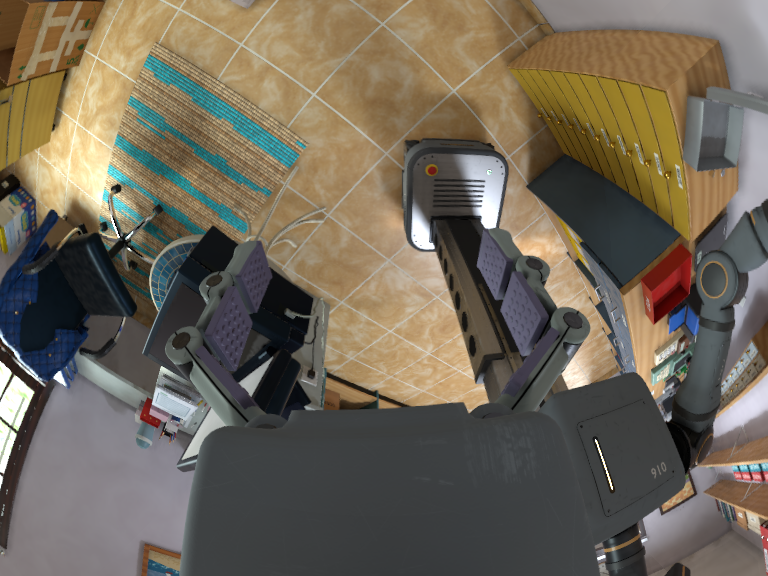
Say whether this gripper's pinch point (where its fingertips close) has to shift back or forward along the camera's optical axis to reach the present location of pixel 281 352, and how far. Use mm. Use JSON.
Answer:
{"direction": "forward", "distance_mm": 420}

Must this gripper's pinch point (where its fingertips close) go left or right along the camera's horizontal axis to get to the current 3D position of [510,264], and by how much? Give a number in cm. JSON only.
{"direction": "right", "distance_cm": 5.8}

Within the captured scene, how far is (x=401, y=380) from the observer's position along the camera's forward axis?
239.5 centimetres

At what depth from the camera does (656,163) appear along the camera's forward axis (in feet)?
1.567

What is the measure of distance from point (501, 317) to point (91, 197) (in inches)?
89.87

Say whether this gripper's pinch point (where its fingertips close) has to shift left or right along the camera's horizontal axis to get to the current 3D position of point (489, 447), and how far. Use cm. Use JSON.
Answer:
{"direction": "right", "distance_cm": 2.4}

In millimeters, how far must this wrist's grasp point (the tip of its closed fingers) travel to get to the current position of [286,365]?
483

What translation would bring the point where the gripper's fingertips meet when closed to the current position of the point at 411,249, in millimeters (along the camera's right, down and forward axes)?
(152, -188, 1401)

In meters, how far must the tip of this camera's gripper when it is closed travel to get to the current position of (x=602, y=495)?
0.397

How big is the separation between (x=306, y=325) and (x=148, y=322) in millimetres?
2039

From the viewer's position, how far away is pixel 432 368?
229.9cm

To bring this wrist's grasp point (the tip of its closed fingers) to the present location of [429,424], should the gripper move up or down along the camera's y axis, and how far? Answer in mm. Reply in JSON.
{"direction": "down", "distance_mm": 45}

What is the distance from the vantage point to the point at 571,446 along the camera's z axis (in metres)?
0.284

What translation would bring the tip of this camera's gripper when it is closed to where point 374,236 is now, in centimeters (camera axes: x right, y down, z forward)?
(-4.4, -24.7, 133.8)

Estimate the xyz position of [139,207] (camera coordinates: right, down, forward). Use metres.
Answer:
(-1.408, -0.463, 1.211)

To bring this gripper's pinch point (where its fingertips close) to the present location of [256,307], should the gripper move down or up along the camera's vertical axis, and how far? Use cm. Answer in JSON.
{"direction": "down", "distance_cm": 2.7}

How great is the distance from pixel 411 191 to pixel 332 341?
4.227 ft

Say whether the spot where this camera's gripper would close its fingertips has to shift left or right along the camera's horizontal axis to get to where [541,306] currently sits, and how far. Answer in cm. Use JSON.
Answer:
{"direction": "right", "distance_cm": 6.0}

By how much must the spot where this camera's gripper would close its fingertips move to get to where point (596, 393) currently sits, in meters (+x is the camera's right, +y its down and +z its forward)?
(0.324, 0.176, 0.196)

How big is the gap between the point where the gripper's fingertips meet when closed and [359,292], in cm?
158.9
